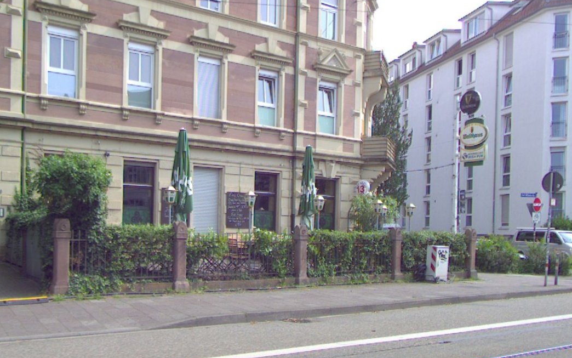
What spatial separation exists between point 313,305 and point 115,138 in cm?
956

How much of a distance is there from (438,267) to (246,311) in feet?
28.0

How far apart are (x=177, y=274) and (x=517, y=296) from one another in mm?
8065

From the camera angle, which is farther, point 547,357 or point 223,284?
point 223,284

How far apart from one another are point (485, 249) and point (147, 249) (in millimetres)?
15731

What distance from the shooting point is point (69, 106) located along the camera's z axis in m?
16.0

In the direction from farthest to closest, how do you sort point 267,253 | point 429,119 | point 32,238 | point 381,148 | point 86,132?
1. point 429,119
2. point 381,148
3. point 86,132
4. point 267,253
5. point 32,238

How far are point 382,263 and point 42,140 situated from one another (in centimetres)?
1064

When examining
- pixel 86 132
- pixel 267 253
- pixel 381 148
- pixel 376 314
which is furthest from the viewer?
pixel 381 148

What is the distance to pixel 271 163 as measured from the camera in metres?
20.8

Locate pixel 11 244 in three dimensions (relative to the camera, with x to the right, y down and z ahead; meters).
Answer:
(-6.51, 1.46, 11.94)

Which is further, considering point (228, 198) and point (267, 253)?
point (228, 198)

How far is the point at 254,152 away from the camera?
20.3 meters

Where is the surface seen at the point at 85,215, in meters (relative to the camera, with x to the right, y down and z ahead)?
(-4.05, 0.69, 10.46)

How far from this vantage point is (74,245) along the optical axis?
1038 centimetres

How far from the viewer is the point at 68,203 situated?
10368 mm

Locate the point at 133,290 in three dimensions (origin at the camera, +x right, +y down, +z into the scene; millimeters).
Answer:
(-3114, 2186, 10619)

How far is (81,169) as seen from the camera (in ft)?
32.1

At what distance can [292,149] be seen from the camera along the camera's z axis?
21.1 m

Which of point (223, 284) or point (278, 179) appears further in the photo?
point (278, 179)

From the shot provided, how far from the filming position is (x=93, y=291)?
32.9ft

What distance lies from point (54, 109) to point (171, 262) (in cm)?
721

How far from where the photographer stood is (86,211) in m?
10.4
